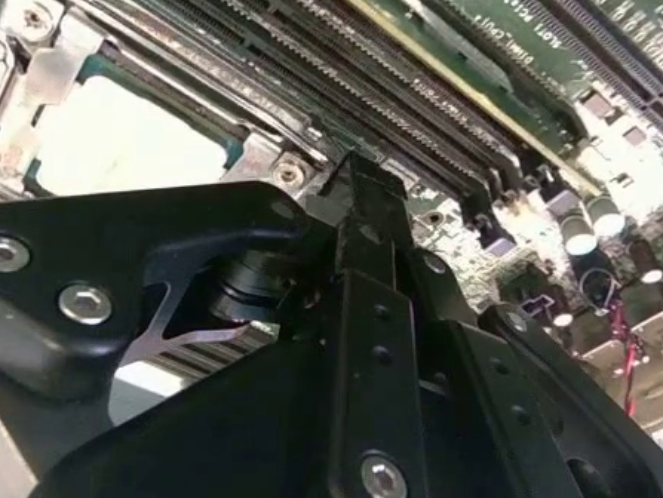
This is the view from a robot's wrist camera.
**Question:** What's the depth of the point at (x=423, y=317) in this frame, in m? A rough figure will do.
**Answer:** 0.11

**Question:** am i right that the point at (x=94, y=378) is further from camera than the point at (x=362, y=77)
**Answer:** no

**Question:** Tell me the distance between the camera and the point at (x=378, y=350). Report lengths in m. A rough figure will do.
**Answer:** 0.09

